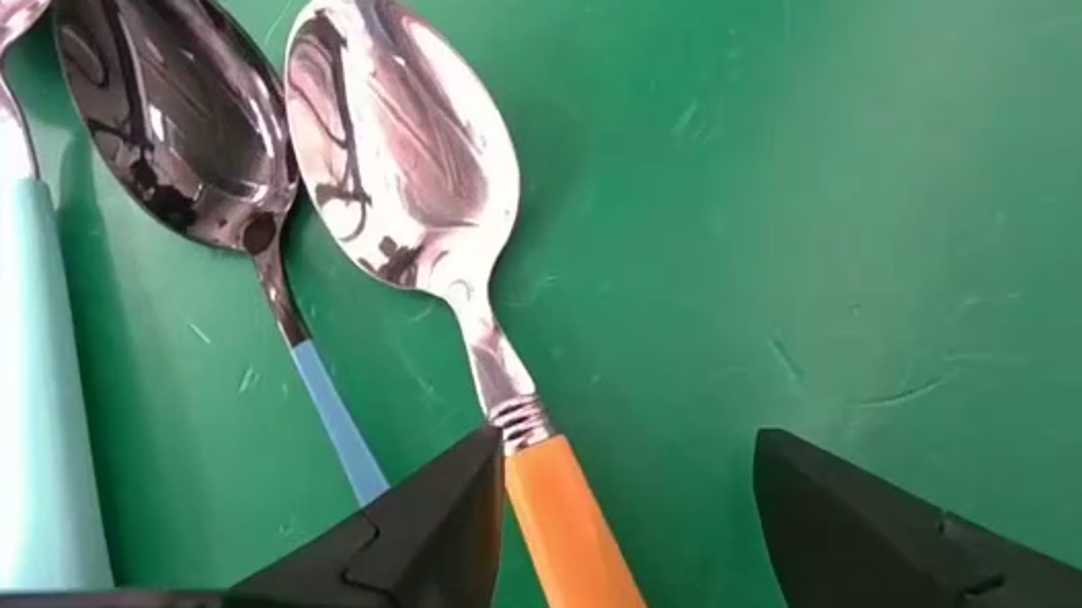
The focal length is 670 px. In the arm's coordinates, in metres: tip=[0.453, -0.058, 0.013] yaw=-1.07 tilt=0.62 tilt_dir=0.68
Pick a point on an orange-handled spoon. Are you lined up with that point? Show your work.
Orange-handled spoon: pixel (446, 272)
Spot straight below the gripper: (634, 461)
Gap right in the image ≈ -0.035 m
Gap up in the image ≈ 0.035 m
Image right, in the arm's axes = (cos(yaw), sin(yaw)) = (cos(-1.07), sin(-1.07)) = (0.480, -0.877)
Image up, in the arm's axes = (-sin(yaw), cos(yaw)) = (0.877, 0.480)
Move = gap right × image right + gap up × image up = -0.035 × (0.480, -0.877) + 0.035 × (0.877, 0.480) = (0.014, 0.047) m
New position = tip + move = (0.453, -0.058) + (0.014, 0.047) = (0.467, -0.011) m
Distance to move = √(0.014² + 0.047²) = 0.049 m
Lined up (within 0.02 m)? 0.049 ≥ 0.02, so no
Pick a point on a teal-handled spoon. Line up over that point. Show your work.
Teal-handled spoon: pixel (21, 376)
Spot straight below the gripper: (634, 461)
Gap right in the image ≈ -0.126 m
Gap up in the image ≈ 0.018 m
Image right, in the arm's axes = (cos(yaw), sin(yaw)) = (cos(-1.07), sin(-1.07)) = (0.480, -0.877)
Image up, in the arm's axes = (-sin(yaw), cos(yaw)) = (0.877, 0.480)
Move = gap right × image right + gap up × image up = -0.126 × (0.480, -0.877) + 0.018 × (0.877, 0.480) = (-0.045, 0.119) m
New position = tip + move = (0.453, -0.058) + (-0.045, 0.119) = (0.408, 0.061) m
Distance to move = √((-0.045)² + 0.119²) = 0.127 m
Lined up to begin with (within 0.02 m)? 0.127 ≥ 0.02, so no
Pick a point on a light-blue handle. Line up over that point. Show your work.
Light-blue handle: pixel (337, 420)
Spot straight below the gripper: (634, 461)
Gap right in the image ≈ -0.059 m
Gap up in the image ≈ 0.008 m
Image right, in the arm's axes = (cos(yaw), sin(yaw)) = (cos(-1.07), sin(-1.07)) = (0.480, -0.877)
Image up, in the arm's axes = (-sin(yaw), cos(yaw)) = (0.877, 0.480)
Move = gap right × image right + gap up × image up = -0.059 × (0.480, -0.877) + 0.008 × (0.877, 0.480) = (-0.021, 0.056) m
New position = tip + move = (0.453, -0.058) + (-0.021, 0.056) = (0.432, -0.002) m
Distance to move = √((-0.021)² + 0.056²) = 0.060 m
Lined up to begin with (within 0.02 m)? 0.060 ≥ 0.02, so no
